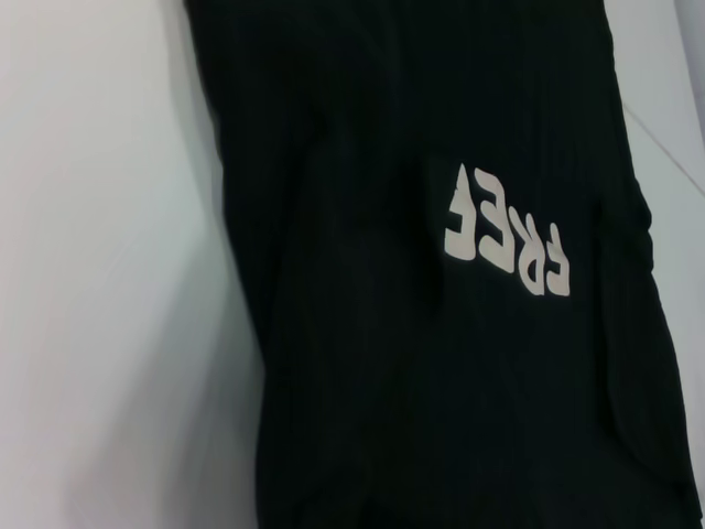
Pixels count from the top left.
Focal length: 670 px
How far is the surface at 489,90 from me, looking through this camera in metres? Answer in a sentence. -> The surface at 489,90 sits about 0.377 m away.
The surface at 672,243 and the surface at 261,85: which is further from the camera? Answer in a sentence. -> That's the surface at 672,243.
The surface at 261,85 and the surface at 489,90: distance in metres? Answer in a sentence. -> That's roughly 0.197 m.
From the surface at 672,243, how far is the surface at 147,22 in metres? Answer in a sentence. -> I get 0.571 m.
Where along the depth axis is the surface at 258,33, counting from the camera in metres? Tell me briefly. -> Somewhere near 0.221 m.
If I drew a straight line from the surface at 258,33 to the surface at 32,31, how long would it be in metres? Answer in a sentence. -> It's about 0.074 m.
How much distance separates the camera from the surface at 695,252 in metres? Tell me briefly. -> Depth: 0.702 m.
